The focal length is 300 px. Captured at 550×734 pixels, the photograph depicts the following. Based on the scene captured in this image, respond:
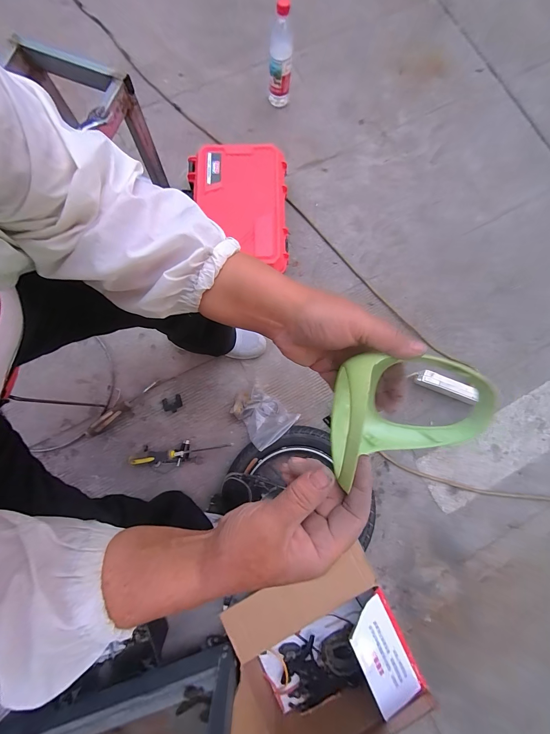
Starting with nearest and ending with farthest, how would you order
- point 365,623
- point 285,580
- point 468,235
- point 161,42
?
point 285,580
point 365,623
point 468,235
point 161,42

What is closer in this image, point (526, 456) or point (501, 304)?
point (526, 456)

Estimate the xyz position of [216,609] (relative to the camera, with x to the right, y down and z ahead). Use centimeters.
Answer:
(-14.0, 58.2, 71.4)

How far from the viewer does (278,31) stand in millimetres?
857

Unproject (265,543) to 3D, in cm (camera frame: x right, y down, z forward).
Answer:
(-0.6, 11.8, 19.9)

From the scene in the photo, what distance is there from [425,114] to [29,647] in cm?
145.5

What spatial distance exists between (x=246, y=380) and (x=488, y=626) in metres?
0.852

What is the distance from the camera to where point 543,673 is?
725 mm

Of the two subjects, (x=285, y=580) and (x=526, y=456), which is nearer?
(x=285, y=580)

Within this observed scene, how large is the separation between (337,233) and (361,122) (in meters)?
0.437

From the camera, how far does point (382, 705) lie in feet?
1.820

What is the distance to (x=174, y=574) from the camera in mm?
221

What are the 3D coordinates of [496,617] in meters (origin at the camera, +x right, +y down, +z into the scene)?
(0.549, 0.620, 0.736)

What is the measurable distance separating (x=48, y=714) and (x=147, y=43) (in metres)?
1.844

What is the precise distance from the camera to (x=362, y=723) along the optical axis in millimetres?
593

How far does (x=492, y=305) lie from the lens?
2.947ft

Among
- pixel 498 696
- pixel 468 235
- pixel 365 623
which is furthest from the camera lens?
pixel 468 235

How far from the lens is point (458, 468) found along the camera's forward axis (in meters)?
0.794

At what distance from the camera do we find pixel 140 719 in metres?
0.596

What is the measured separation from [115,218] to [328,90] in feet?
3.809

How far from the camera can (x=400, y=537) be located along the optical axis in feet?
2.510

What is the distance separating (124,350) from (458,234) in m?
1.047

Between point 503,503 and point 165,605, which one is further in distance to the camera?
point 503,503
